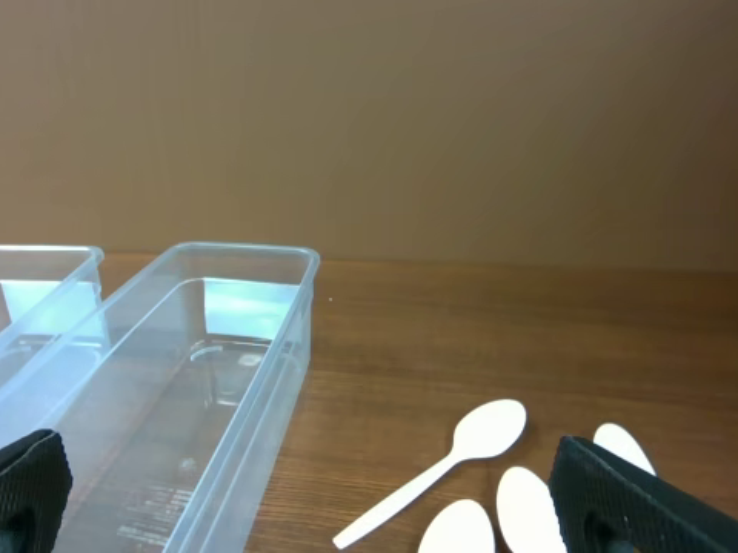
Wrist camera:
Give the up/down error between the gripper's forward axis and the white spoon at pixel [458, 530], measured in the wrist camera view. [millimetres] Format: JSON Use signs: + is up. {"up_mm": -179}
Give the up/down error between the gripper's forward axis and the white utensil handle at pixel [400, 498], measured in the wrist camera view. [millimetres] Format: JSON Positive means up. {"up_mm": -182}
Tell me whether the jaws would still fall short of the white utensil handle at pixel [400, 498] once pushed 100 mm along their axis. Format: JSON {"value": true}
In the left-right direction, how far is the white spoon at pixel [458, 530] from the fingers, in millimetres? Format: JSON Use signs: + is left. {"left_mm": -85}
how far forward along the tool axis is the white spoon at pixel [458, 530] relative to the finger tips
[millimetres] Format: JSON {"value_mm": 125}
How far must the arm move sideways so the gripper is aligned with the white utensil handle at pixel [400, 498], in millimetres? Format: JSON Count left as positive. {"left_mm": -56}
